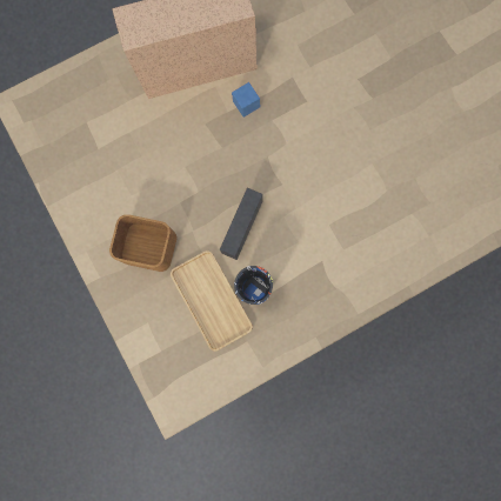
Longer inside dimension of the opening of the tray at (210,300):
158mm
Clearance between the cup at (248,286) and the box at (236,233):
30mm
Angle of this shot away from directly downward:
9 degrees
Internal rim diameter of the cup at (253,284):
55mm
